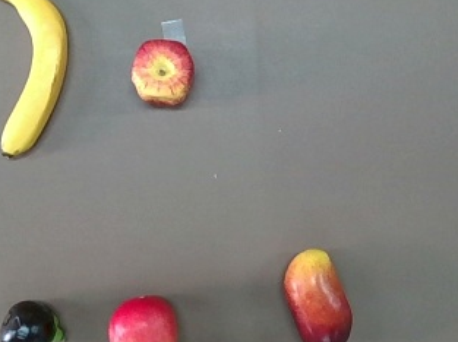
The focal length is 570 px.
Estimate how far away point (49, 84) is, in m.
0.618
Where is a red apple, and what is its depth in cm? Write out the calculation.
Location: (163, 66)
Endpoints: (162, 40), (162, 105)
Apparent size = 105 - 40 = 65 px
Physical size: about 6.8 cm
Distance from the camera = focal length * physical size / apparent size = 570 * 6.8 / 65 = 59.6 cm
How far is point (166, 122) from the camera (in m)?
0.650
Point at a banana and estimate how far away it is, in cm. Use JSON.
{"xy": [43, 21], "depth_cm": 61.3}
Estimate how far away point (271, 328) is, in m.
0.670
